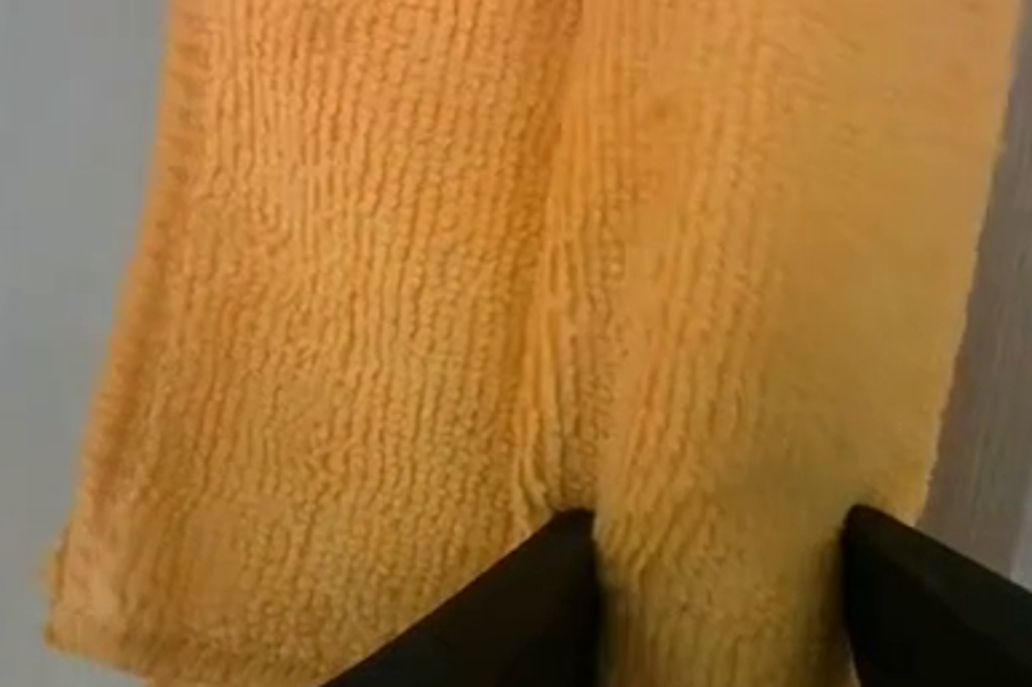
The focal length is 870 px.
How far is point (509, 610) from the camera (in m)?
0.08
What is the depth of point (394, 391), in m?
0.11
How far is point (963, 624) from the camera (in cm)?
7.4
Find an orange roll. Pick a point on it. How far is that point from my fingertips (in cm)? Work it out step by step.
Where the fingertips would meet: at (713, 550), depth: about 11.0 cm
Orange roll: at (712, 487), depth: about 9.2 cm
Ahead = object depth - fingertip depth = 9.2 - 11.0 = -1.8 cm
Right of the fingertips: about -0.2 cm
Down from the fingertips: about -1.0 cm
Distance = sqrt(ahead^2 + right^2 + down^2) = sqrt((-1.8)^2 + (-0.2)^2 + (-1.0)^2) = 2.1 cm
